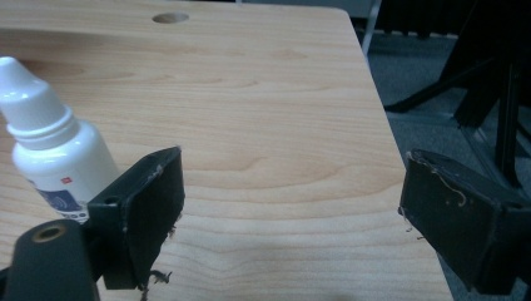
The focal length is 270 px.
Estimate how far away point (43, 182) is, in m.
0.10
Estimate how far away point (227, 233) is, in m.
0.14
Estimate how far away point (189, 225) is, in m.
0.14
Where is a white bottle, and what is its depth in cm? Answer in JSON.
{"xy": [63, 161], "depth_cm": 10.2}
